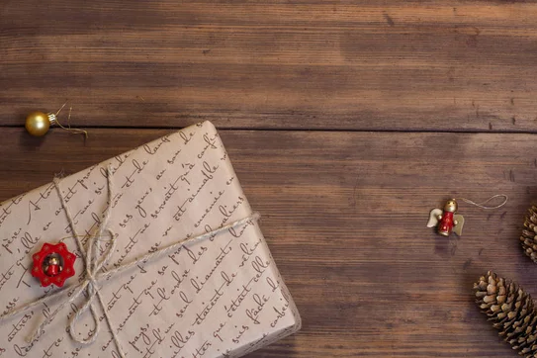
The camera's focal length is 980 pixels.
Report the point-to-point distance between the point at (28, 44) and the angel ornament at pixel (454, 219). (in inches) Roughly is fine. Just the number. 16
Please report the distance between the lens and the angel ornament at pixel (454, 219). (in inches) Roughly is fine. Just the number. 33
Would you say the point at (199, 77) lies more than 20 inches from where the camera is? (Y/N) Y.
